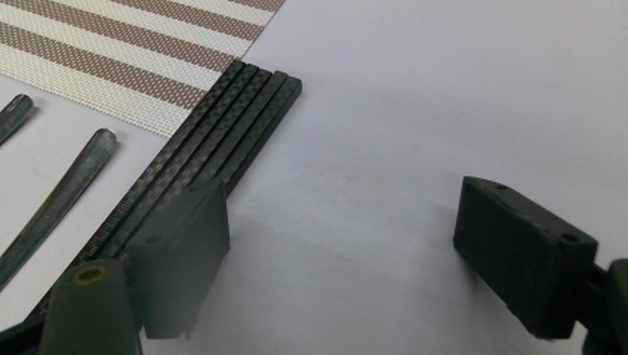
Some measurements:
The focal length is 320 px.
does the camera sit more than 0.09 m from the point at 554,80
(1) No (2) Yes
2
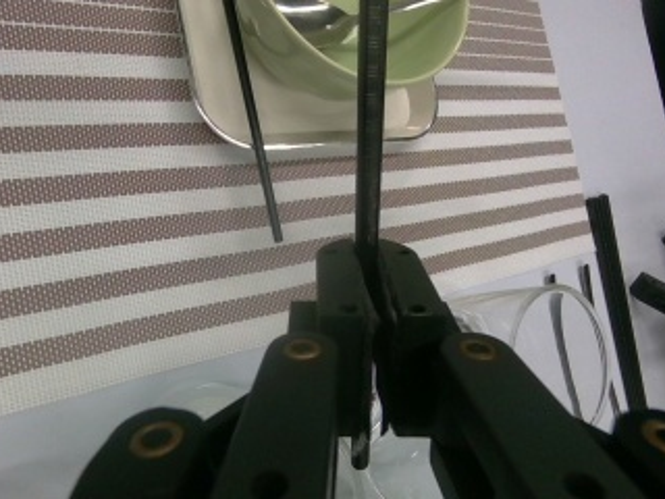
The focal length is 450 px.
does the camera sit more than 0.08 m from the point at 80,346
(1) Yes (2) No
1
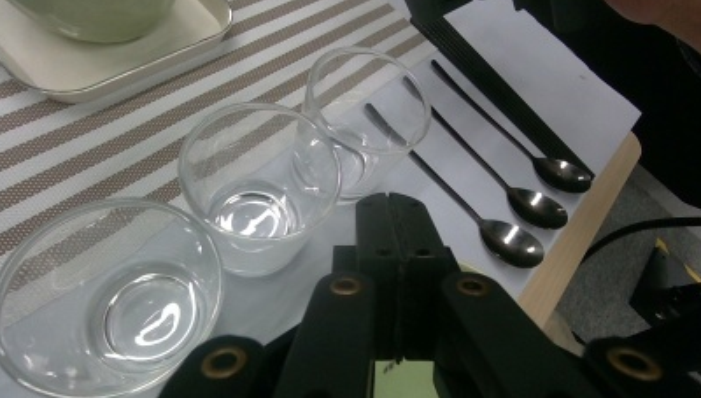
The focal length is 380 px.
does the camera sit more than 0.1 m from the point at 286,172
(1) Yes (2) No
1
